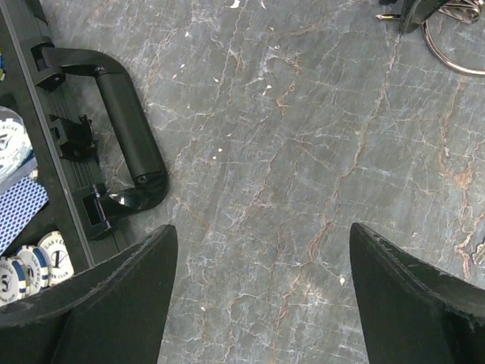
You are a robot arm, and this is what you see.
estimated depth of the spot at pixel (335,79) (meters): 0.276
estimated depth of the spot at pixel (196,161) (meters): 0.302
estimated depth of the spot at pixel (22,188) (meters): 0.286
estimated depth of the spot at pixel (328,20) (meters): 0.281
